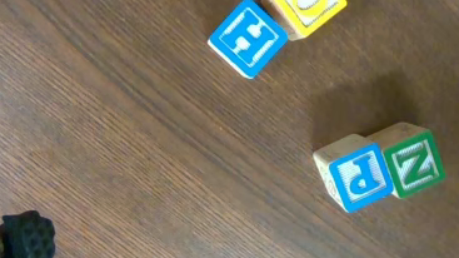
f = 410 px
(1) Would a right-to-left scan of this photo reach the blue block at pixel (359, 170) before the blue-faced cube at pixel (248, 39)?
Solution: Yes
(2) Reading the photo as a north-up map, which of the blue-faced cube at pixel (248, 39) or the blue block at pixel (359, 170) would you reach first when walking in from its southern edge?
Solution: The blue block
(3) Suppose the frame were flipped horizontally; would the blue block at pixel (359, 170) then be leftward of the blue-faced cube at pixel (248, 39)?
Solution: Yes
